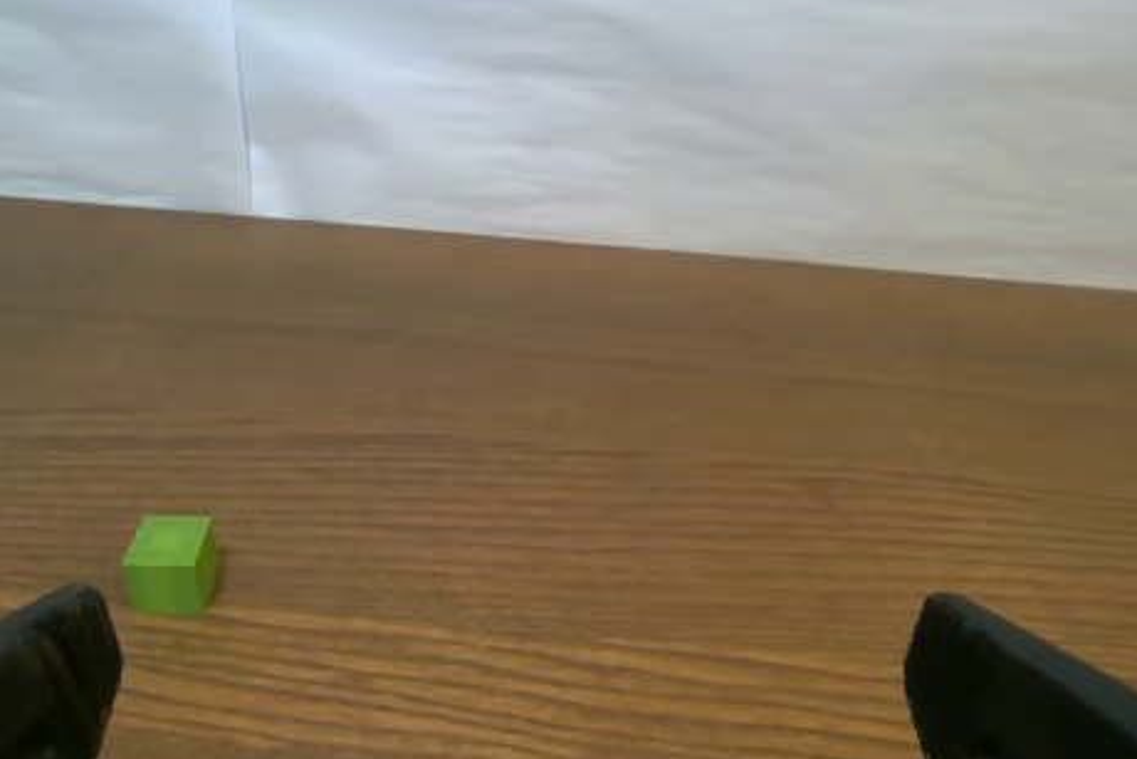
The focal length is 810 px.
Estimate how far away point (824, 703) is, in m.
0.294
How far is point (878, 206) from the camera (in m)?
0.608
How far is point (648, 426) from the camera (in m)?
0.436
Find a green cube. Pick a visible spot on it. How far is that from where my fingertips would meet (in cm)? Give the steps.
Where the fingertips would meet: pixel (510, 635), depth ≈ 9.9 cm
Green cube: pixel (174, 562), depth ≈ 30.0 cm
Forward = object depth − fingertip depth = 30.0 − 9.9 = 20.1 cm
Right of the fingertips ≈ -12.4 cm
Down from the fingertips ≈ 3.5 cm
Straight-line distance = √(forward² + right² + down²) = √(20.1² + (-12.4)² + 3.5²) = 23.9 cm
